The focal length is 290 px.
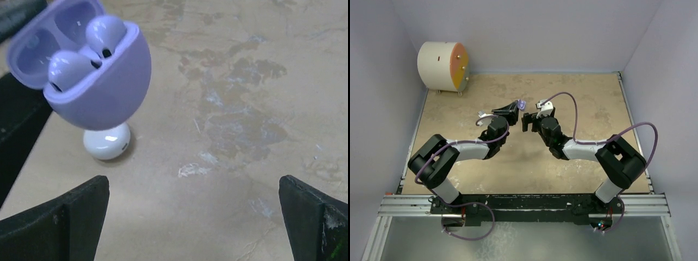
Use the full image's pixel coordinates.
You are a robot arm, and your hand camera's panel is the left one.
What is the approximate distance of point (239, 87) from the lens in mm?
325

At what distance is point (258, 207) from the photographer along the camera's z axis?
0.25 m

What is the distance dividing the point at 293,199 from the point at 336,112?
0.666 feet

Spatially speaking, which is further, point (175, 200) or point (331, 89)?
point (331, 89)

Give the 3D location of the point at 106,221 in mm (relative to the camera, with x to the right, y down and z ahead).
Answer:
(-64, 88, 275)

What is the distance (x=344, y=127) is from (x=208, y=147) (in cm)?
13.8

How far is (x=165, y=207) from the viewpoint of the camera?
10.64 inches

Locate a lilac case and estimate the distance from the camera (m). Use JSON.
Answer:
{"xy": [104, 82], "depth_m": 0.113}

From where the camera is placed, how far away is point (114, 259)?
0.26 meters

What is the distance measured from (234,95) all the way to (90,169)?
17.6cm

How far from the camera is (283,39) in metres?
0.35

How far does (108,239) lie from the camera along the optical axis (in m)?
0.27

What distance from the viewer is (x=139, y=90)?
0.13 m

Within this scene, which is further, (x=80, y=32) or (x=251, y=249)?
(x=251, y=249)

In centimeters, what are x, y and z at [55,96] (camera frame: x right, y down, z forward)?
(-4.4, -1.2, 11.0)

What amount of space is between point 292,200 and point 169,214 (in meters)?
0.16

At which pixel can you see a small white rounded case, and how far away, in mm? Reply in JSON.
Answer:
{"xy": [106, 142], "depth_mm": 298}

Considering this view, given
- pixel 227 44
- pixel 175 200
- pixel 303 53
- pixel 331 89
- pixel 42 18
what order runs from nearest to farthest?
pixel 42 18, pixel 175 200, pixel 331 89, pixel 303 53, pixel 227 44

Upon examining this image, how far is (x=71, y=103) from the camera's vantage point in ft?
0.36

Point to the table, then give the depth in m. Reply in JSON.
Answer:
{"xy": [286, 82], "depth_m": 0.316}
